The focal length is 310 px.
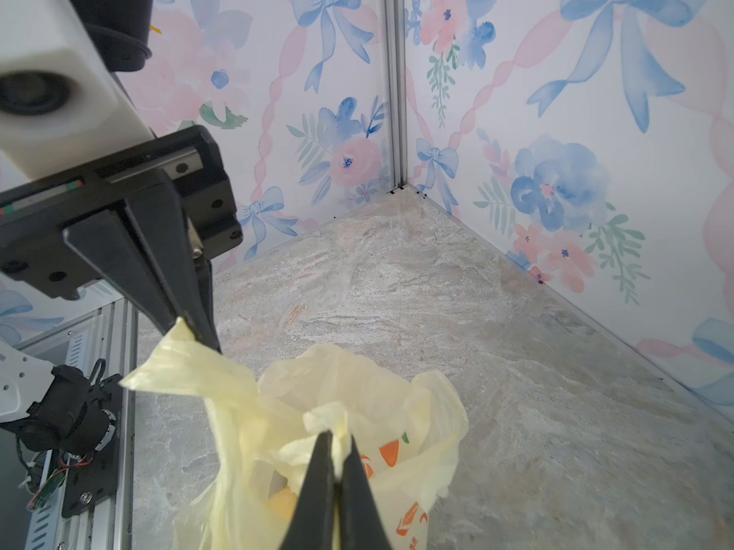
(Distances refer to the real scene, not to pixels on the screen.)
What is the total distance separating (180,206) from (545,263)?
595 mm

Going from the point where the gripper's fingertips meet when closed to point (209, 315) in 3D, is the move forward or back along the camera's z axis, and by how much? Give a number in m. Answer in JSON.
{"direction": "forward", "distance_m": 0.047}

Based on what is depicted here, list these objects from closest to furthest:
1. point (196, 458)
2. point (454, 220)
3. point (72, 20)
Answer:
1. point (72, 20)
2. point (196, 458)
3. point (454, 220)

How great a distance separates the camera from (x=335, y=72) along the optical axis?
62.9 centimetres

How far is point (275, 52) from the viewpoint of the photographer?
21.77 inches

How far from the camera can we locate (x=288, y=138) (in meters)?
0.653

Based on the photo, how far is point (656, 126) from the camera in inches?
14.71

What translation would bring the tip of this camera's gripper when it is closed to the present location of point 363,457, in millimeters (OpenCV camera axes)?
(4, 72, 128)

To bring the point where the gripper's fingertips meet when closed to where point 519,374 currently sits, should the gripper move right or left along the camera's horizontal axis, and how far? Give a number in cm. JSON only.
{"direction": "right", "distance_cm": 22.6}

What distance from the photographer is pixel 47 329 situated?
0.622 metres

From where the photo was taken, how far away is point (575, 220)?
0.496m

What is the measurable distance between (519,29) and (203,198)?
500mm

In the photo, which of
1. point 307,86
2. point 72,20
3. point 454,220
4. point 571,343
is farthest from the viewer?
point 454,220

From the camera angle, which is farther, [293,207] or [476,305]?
[293,207]

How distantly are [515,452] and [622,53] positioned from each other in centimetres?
44.9

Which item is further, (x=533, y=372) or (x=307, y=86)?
(x=307, y=86)

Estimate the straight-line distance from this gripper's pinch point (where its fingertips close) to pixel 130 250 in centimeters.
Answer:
10.6

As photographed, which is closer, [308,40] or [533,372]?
[533,372]

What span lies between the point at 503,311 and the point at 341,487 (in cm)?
52.2

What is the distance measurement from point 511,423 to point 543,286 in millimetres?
245

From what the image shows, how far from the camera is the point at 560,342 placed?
1.624 ft

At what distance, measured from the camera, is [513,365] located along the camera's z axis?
18.76 inches

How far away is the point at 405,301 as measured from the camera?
22.53 inches

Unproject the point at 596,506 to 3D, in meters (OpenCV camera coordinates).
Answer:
(0.252, 0.239, 0.364)

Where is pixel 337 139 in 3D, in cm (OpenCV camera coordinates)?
(-7.4, -29.4, 71.3)

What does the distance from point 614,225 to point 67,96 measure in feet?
1.844

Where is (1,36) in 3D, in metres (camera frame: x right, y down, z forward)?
(-0.077, -0.047, 0.058)
